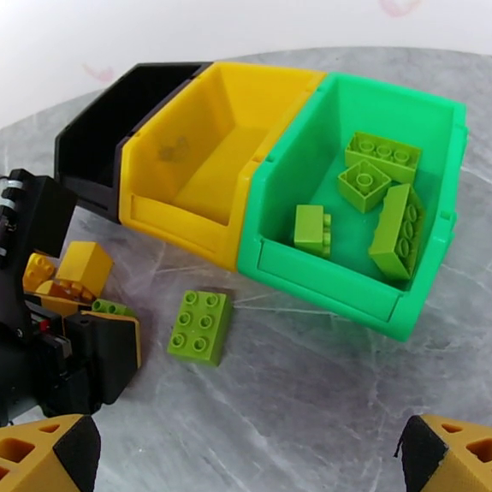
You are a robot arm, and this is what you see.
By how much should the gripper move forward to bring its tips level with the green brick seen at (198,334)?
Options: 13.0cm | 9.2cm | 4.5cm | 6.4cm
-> 13.0cm
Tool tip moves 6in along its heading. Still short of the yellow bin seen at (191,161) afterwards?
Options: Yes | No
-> Yes
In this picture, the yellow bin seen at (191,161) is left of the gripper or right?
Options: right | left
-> left
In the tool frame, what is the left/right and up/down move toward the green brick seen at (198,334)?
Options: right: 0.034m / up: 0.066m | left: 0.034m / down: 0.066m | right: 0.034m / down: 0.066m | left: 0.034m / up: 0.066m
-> left: 0.034m / down: 0.066m
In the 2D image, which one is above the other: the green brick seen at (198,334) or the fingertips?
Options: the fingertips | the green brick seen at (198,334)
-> the green brick seen at (198,334)
